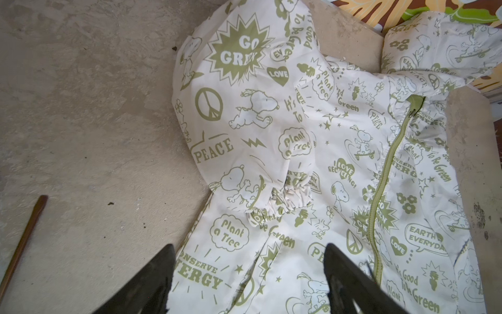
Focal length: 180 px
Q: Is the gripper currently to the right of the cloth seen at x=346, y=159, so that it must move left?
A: nope
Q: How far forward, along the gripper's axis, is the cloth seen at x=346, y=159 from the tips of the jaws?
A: Approximately 197 millimeters.
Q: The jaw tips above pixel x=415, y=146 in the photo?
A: Nope.
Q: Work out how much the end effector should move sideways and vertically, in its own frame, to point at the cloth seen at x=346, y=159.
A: 161 millimeters to the right / 51 millimeters down.
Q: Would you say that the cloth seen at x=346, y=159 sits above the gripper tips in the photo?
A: Yep.
